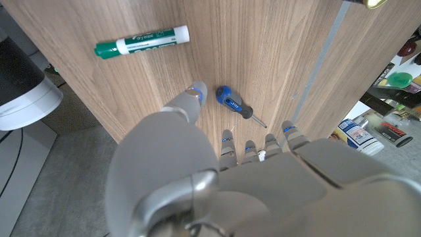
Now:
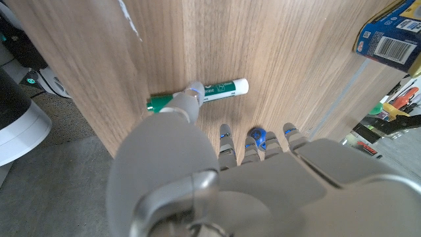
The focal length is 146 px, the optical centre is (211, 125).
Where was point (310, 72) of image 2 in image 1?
[268, 20]
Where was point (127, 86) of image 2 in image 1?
[75, 32]
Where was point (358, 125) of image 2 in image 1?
[366, 95]
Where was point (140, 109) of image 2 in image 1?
[94, 57]
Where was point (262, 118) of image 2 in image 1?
[226, 75]
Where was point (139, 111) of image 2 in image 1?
[93, 59]
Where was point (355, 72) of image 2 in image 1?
[333, 21]
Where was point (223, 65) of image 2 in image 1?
[161, 12]
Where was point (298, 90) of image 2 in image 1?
[261, 43]
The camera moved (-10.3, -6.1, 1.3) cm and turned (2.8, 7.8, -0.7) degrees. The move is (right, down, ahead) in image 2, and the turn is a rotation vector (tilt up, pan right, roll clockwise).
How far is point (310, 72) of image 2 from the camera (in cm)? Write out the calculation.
Same point in image 1: (268, 20)
Lens distortion: small, but non-square pixels can throw off triangulation
Depth by eye ≈ 23.9 cm
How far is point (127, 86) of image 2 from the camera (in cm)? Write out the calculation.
Same point in image 1: (75, 32)
Lens distortion: small, but non-square pixels can throw off triangulation
Depth by eye ≈ 14.4 cm
